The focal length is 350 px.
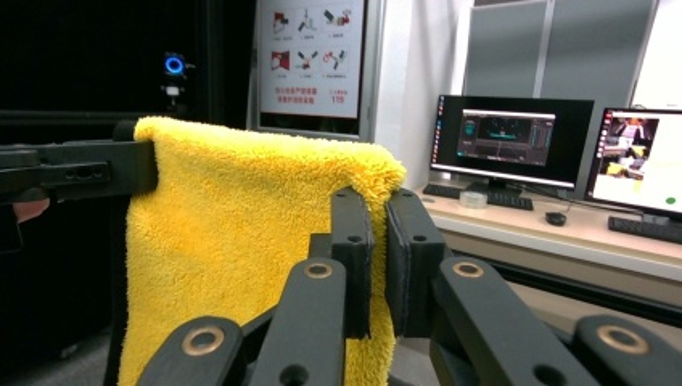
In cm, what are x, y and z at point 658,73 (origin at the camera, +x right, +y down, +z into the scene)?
(129.3, -48.5, 141.2)

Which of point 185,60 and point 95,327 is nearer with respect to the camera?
point 185,60

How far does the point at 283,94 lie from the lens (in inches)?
61.16

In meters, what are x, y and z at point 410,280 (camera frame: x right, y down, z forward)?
(0.016, 0.020, 0.078)

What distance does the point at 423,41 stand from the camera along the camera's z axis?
1378 millimetres

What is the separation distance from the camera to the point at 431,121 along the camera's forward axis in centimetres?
163.4

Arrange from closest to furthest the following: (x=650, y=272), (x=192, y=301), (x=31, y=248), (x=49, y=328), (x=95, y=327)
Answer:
(x=192, y=301), (x=650, y=272), (x=31, y=248), (x=49, y=328), (x=95, y=327)

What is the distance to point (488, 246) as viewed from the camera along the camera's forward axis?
4.034 feet

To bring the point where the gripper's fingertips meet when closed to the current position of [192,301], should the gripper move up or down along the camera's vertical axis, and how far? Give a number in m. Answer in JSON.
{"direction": "down", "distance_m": 0.046}

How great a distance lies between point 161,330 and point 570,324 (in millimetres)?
1367

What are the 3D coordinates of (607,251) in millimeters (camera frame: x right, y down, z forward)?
(806, 179, 1047)

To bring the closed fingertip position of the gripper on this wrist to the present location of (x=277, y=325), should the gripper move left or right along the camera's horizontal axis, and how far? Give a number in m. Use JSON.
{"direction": "left", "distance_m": 0.019}

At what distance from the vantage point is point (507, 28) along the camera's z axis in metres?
1.654

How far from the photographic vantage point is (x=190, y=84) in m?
1.397

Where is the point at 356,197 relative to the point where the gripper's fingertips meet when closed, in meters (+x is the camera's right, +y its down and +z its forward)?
(-0.004, -0.005, -0.010)

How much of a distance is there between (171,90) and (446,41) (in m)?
1.217

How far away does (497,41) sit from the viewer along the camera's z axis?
5.538 feet

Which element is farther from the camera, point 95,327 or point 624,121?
point 95,327

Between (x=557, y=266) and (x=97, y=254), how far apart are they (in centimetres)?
174.3

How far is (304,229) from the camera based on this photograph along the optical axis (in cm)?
12.7

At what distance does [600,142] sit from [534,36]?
1.982ft

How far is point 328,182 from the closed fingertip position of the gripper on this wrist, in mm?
16

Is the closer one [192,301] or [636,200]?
[192,301]

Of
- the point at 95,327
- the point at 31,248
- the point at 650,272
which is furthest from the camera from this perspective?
the point at 95,327

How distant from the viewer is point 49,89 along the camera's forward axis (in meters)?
1.047

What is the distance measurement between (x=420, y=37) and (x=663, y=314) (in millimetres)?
1111

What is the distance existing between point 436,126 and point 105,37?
1371mm
